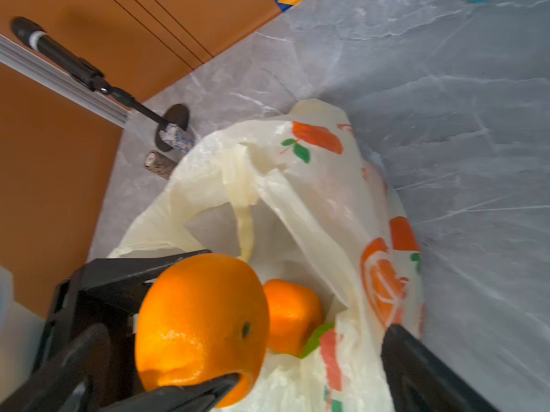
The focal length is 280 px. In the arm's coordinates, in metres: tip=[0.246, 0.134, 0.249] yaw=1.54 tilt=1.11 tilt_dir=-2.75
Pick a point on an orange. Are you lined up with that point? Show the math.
Orange: at (202, 315)
Spot straight below the gripper: (340, 337)
Offset right in the picture ≈ -0.034 m
Offset up in the picture ≈ 0.009 m
Picture right, in the arm's axes = (cos(yaw), sin(yaw)) = (cos(1.54), sin(1.54)) = (0.031, 1.000)
Picture up, in the arm's axes = (-sin(yaw), cos(yaw)) = (-1.000, 0.031)
Move = offset right × picture right + offset up × picture up = -0.034 × (0.031, 1.000) + 0.009 × (-1.000, 0.031) = (-0.010, -0.034) m
Goal = tip + move = (0.246, 0.134) + (-0.010, -0.034) = (0.236, 0.100) m
Length of the move = √((-0.010)² + (-0.034)²) = 0.035 m
Lined up (within 0.02 m)? 0.035 ≥ 0.02, so no
